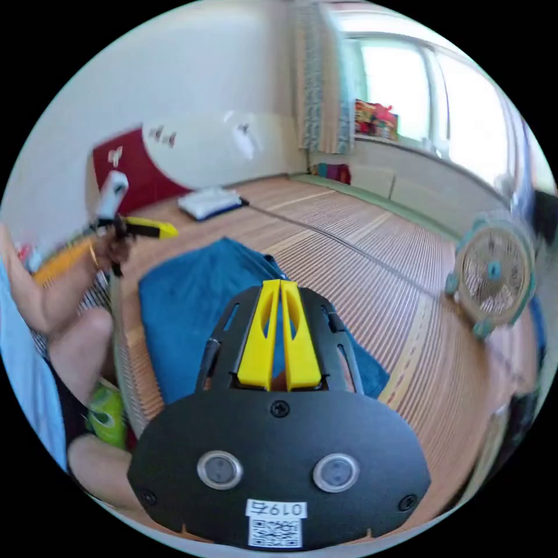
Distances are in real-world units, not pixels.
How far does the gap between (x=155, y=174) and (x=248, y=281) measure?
1.69 m

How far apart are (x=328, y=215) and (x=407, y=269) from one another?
27.63 inches

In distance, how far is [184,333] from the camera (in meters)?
0.47

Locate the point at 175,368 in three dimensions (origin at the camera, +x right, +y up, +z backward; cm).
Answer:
(-31.8, -26.0, -39.5)

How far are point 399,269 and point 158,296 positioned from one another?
114.6 centimetres

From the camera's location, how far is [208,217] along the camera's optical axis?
120.6 centimetres

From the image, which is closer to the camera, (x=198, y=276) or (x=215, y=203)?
(x=198, y=276)

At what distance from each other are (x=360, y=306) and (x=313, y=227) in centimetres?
63.9

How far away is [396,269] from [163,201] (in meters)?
2.15

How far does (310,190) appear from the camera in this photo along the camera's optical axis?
175.8 cm

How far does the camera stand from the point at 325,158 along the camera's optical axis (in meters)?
2.19

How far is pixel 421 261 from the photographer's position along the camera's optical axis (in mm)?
787

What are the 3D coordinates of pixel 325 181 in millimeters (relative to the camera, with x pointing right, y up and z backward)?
(688, 1540, -2161)

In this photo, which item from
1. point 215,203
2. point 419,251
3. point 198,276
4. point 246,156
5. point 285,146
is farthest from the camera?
point 285,146

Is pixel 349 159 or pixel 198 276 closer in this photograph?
pixel 198 276

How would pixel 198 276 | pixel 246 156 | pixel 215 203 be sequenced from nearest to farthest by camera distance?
pixel 198 276 < pixel 215 203 < pixel 246 156

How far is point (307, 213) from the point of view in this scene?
3.933 feet

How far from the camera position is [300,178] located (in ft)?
7.43

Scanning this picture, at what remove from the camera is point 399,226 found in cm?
115.9

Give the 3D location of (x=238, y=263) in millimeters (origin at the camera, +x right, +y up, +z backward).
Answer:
(-187, 84, -704)

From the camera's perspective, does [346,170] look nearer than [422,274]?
No

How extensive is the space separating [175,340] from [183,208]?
1.39 meters

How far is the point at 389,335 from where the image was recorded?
1.513 ft
